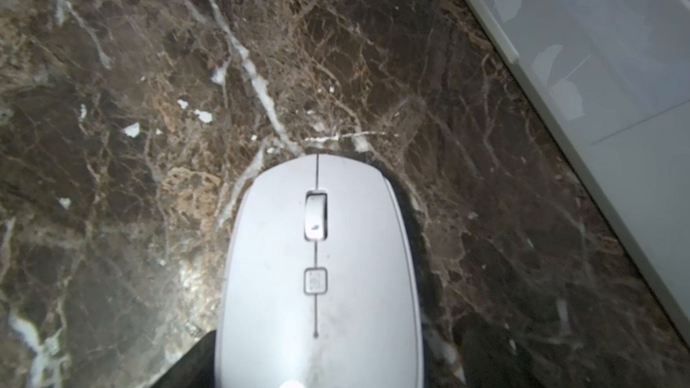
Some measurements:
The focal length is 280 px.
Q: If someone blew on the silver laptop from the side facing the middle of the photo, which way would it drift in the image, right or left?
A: Right
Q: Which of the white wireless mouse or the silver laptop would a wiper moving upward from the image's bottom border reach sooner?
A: The white wireless mouse
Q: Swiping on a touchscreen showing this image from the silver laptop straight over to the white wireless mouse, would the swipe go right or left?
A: Left
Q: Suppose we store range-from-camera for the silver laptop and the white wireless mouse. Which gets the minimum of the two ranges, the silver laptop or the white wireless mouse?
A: The white wireless mouse
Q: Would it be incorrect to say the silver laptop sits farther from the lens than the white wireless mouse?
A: No
